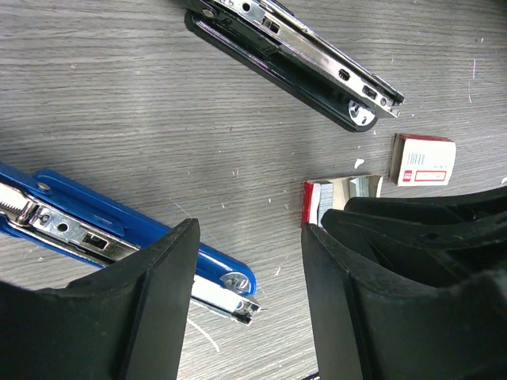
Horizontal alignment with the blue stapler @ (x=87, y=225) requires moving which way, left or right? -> For the blue stapler @ (x=87, y=225), it's left.
